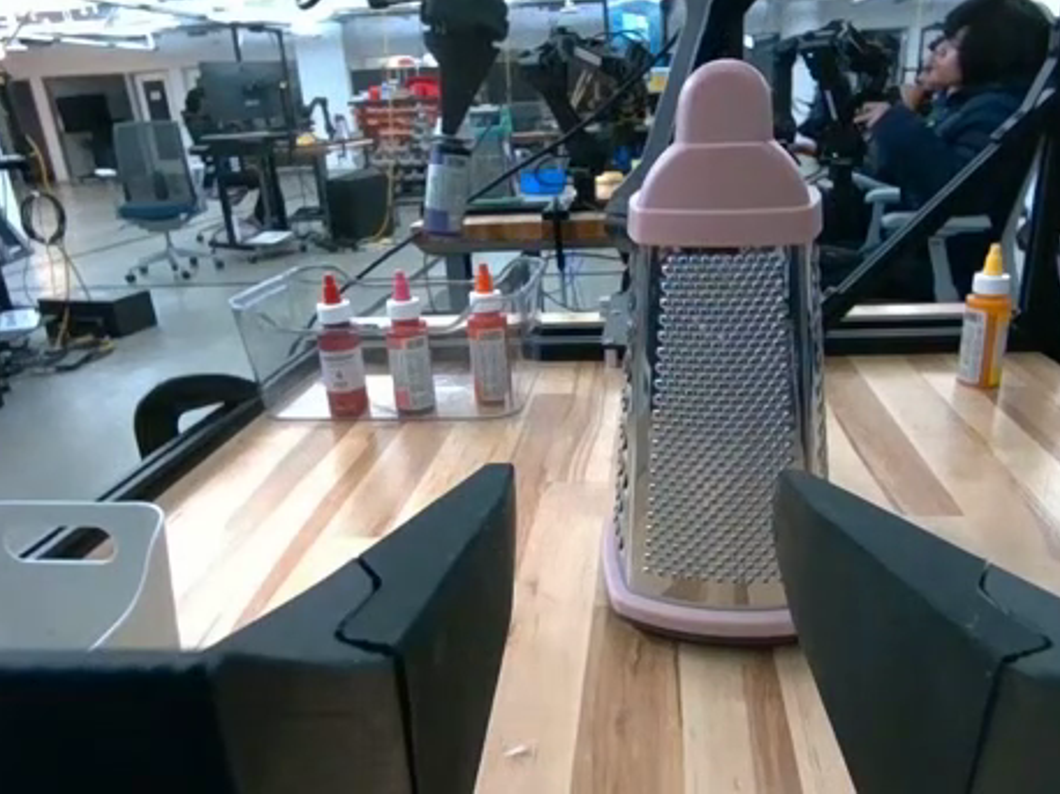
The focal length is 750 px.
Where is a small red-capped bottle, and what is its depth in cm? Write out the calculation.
Pixel: (408, 346)
Edge pixels: (397, 271), (418, 413)
Apparent span = √((418 − 397)² + (413 − 271)²) = 144 px
Actual span ≈ 12.3 cm
Depth = focal length × actual span ÷ apparent span = 750 × 12.3 ÷ 144 = 64.1 cm
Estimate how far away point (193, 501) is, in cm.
52.3
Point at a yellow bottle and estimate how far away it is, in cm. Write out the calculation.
Pixel: (989, 304)
Edge pixels: (976, 384), (997, 247)
Apparent span = √((997 − 976)² + (384 − 247)²) = 139 px
Actual span ≈ 11.8 cm
Depth = focal length × actual span ÷ apparent span = 750 × 11.8 ÷ 139 = 63.7 cm
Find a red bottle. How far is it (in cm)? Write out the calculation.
Pixel: (341, 362)
Edge pixels: (329, 275), (349, 415)
Apparent span = √((349 − 329)² + (415 − 275)²) = 141 px
Actual span ≈ 12.1 cm
Depth = focal length × actual span ÷ apparent span = 750 × 12.1 ÷ 141 = 64.4 cm
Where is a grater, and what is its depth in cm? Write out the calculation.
Pixel: (723, 397)
Edge pixels: (704, 635), (748, 65)
Apparent span = √((748 − 704)² + (635 − 65)²) = 572 px
Actual span ≈ 25.1 cm
Depth = focal length × actual span ÷ apparent span = 750 × 25.1 ÷ 572 = 32.9 cm
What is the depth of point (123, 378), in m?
3.10
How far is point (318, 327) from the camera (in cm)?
66.0
